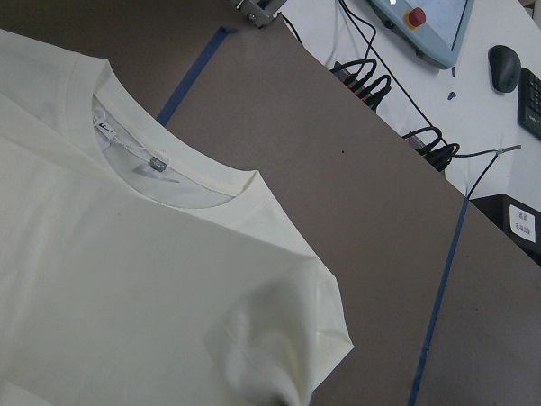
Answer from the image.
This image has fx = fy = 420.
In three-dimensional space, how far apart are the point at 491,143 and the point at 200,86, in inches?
25.8
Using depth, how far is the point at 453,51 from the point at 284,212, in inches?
21.7
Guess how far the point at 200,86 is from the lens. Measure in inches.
15.9
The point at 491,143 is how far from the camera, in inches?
32.6
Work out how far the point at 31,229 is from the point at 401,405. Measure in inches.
16.5
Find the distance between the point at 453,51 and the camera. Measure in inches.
30.5
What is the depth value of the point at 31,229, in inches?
12.0
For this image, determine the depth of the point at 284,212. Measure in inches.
17.0
